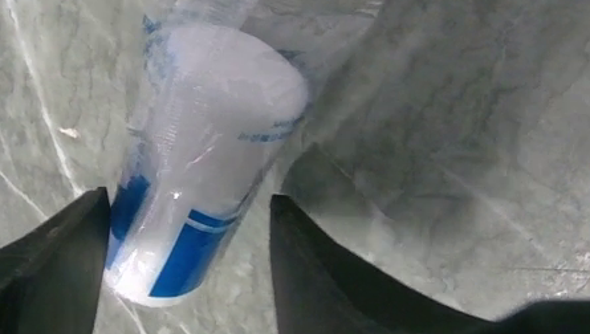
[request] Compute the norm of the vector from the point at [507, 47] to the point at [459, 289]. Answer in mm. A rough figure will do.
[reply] 62 millimeters
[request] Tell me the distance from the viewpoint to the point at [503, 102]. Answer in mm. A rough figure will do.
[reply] 119 millimeters
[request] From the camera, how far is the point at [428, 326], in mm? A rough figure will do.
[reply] 71 millimeters
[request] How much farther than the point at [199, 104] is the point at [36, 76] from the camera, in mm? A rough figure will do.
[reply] 58 millimeters
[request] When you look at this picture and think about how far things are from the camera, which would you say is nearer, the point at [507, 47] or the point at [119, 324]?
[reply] The point at [507, 47]
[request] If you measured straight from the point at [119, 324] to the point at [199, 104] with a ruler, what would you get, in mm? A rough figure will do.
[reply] 143 millimeters
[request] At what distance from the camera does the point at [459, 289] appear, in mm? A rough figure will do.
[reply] 147 millimeters
